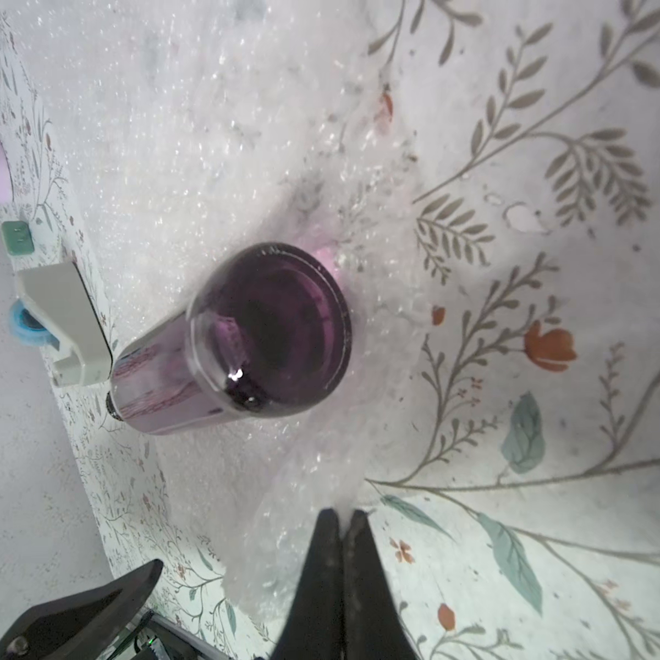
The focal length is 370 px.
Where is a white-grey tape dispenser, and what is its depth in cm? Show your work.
Location: (65, 320)
Edges: (41, 266), (90, 384)
Apparent size = sqrt((90 - 41)**2 + (384 - 266)**2) = 128 px
Physical size ~ 11.9 cm
Depth = focal length * physical size / apparent size = 370 * 11.9 / 128 = 34.4 cm
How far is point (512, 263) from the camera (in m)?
0.099
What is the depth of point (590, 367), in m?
0.092
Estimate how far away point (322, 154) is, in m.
0.134
